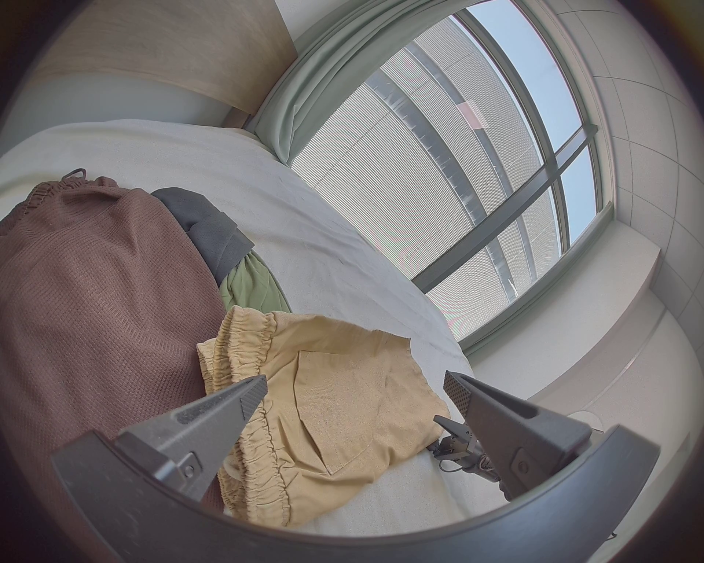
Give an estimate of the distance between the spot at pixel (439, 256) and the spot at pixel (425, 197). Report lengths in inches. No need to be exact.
about 21 in
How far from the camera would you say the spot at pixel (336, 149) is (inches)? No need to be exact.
about 39 in
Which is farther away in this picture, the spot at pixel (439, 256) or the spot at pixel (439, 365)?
the spot at pixel (439, 256)
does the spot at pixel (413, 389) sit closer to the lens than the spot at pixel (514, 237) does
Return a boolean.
true
